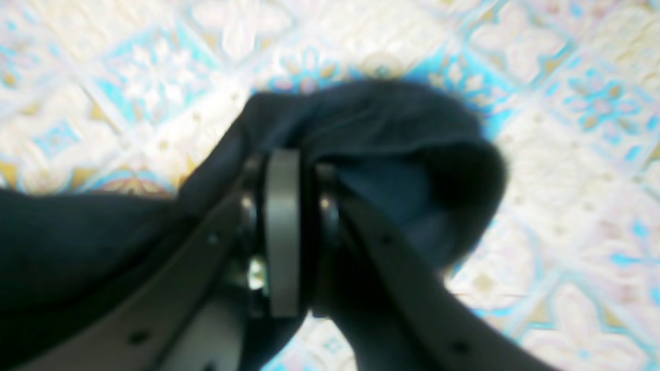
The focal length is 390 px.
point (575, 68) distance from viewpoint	365 millimetres
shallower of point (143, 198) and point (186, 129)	point (143, 198)
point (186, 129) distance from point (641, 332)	342 millimetres
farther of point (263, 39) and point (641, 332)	point (263, 39)
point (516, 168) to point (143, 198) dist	272 millimetres
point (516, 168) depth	309 millimetres
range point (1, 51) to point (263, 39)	207 millimetres
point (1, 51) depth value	285 millimetres
